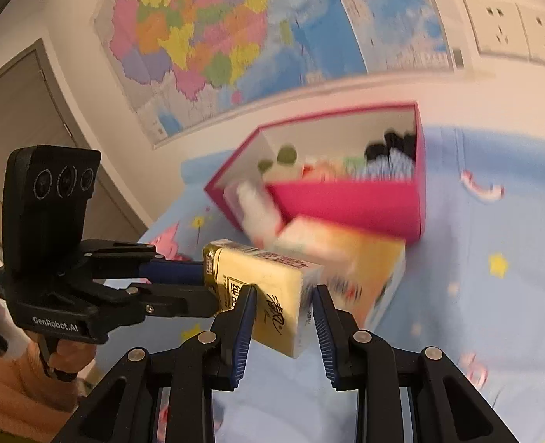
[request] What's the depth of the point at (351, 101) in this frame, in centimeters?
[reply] roughly 34.0 centimeters
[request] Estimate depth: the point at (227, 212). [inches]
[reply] roughly 14.4 inches
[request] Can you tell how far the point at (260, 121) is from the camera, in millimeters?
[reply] roughly 472 millimeters
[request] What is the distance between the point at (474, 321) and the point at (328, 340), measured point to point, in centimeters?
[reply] roughly 16.8 centimeters
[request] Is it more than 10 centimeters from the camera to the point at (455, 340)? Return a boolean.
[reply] true
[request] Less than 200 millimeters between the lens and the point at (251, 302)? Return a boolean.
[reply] true
